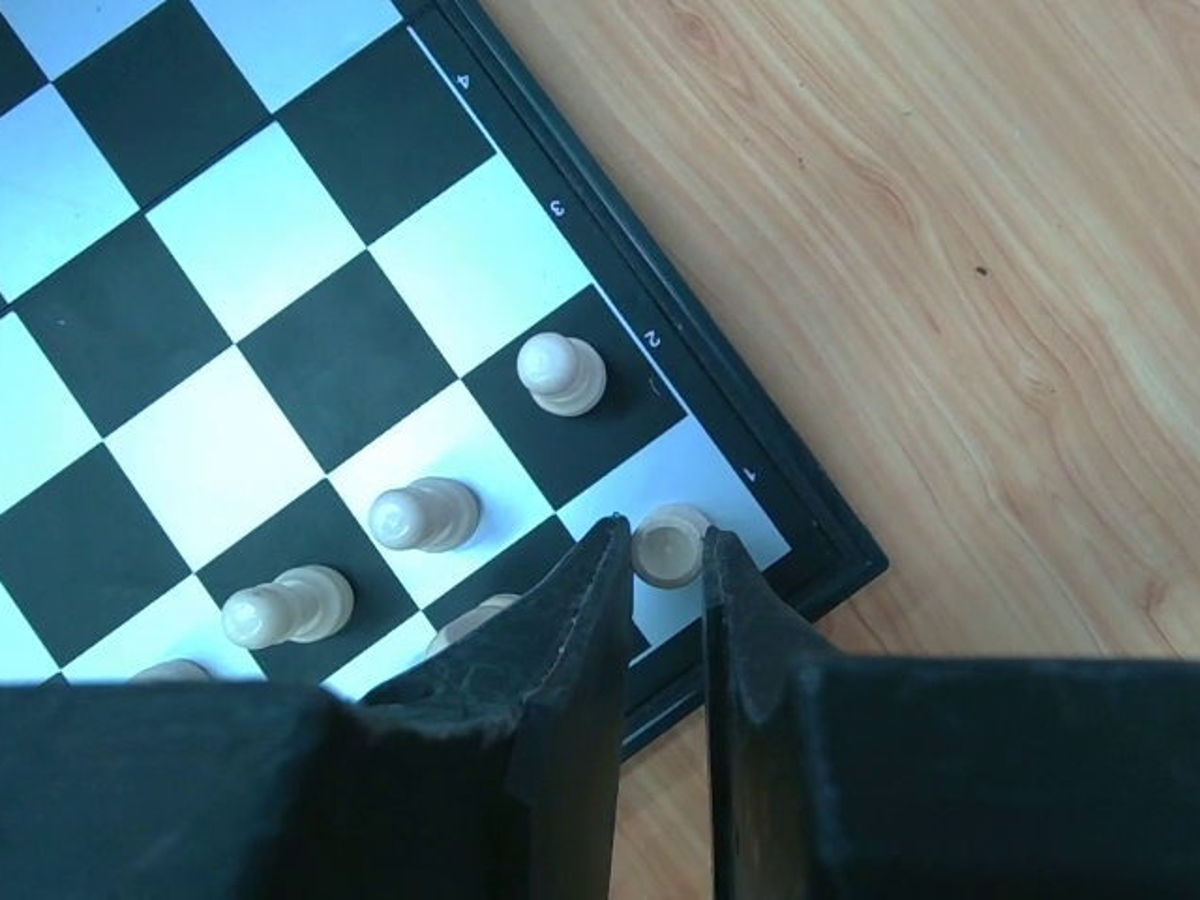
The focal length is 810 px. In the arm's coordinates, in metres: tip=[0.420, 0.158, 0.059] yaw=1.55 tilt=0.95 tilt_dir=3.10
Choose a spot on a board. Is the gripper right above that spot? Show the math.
Board: at (267, 207)
Where the gripper would land: (666, 542)
Offset right in the picture ≈ -0.089 m
Offset up in the picture ≈ 0.072 m
Picture right, in the arm's axes = (cos(yaw), sin(yaw)) = (cos(1.55), sin(1.55)) = (0.021, 1.000)
Picture up, in the arm's axes = (-sin(yaw), cos(yaw)) = (-1.000, 0.021)
Move = offset right × picture right + offset up × picture up = -0.089 × (0.021, 1.000) + 0.072 × (-1.000, 0.021) = (-0.074, -0.087) m
Target = tip + move = (0.420, 0.158) + (-0.074, -0.087) = (0.346, 0.071) m
Distance to move = √((-0.074)² + (-0.087)²) = 0.114 m
Lined up (within 0.02 m)? 0.114 ≥ 0.02, so no
